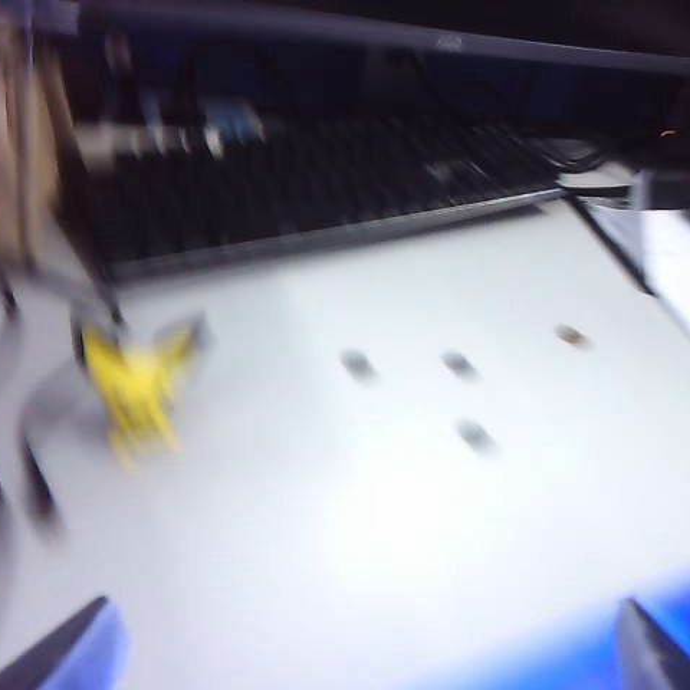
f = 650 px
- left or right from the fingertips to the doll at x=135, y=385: left
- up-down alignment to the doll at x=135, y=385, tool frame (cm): 9.3 down
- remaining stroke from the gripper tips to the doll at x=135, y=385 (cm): 20.5
